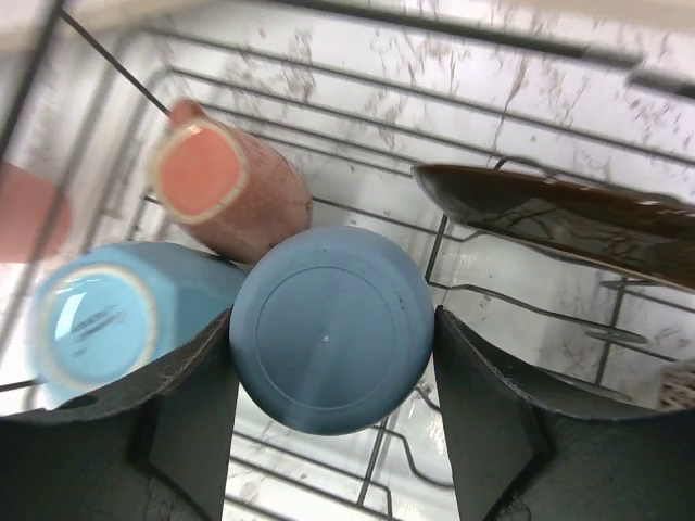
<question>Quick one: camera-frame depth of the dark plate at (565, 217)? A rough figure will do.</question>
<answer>146 millimetres</answer>
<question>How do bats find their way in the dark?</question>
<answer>Many bats make high-pitched sounds and listen for the echoes.</answer>
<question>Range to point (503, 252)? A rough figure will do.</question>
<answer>274 millimetres</answer>
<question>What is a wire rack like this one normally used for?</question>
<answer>Holding dishes while they dry.</answer>
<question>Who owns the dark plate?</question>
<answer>Can't tell from the photo.</answer>
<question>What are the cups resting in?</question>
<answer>They are in a metal wire rack, like a dish rack.</answer>
